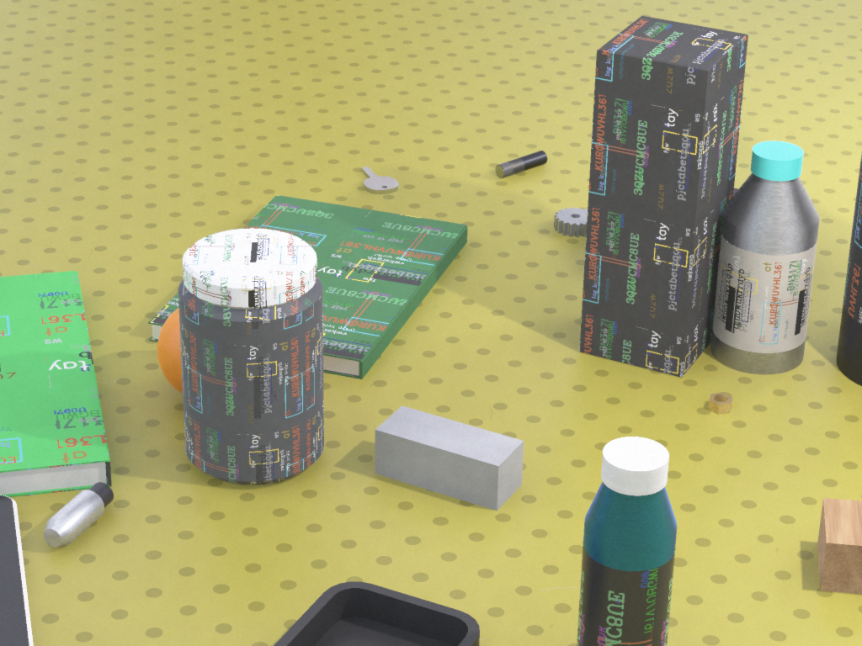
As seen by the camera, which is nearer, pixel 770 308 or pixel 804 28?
pixel 770 308

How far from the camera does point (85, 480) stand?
1.118 meters

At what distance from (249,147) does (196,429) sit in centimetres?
47.3

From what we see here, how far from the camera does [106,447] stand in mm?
1127

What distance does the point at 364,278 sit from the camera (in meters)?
1.325

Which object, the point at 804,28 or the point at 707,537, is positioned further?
the point at 804,28

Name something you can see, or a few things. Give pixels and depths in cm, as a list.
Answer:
- jar (252, 356): 108.1 cm
- nut (720, 403): 120.1 cm

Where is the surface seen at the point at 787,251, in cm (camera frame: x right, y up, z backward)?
(21.1, 4.2, -120.9)

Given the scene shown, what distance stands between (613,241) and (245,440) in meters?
0.266

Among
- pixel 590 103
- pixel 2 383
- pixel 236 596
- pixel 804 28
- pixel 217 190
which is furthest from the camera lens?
pixel 804 28

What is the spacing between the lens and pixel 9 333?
124.1 cm

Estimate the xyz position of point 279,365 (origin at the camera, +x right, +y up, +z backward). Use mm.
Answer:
(-81, -23, -1088)

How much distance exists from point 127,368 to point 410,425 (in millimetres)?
208

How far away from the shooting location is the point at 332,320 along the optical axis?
4.176ft

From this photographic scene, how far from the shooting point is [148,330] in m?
1.284

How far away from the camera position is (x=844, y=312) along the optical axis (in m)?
1.239

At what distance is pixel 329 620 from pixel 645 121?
0.362 metres

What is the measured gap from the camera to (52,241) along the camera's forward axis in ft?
4.581
